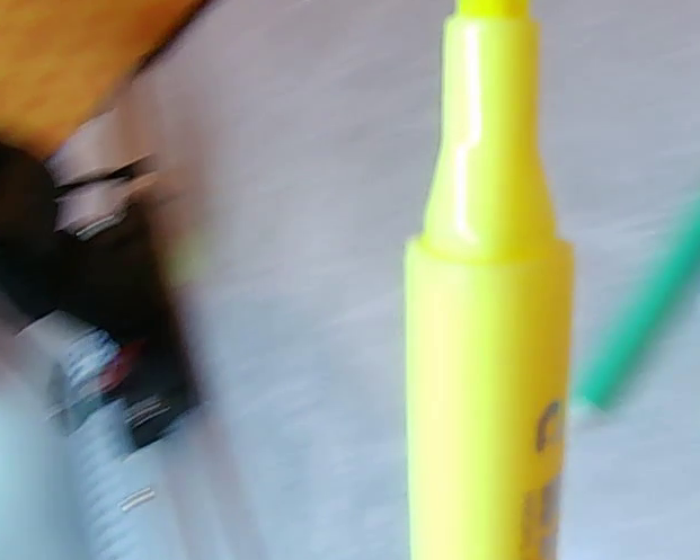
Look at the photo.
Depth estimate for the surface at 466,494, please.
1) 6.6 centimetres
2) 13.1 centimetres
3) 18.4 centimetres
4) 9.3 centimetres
1) 6.6 centimetres
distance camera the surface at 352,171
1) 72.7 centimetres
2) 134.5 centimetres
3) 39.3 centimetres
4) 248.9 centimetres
3) 39.3 centimetres
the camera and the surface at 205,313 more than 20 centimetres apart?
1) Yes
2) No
1) Yes
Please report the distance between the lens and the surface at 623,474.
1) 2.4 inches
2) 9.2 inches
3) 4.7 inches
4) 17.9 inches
2) 9.2 inches
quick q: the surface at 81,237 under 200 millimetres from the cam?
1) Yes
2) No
2) No
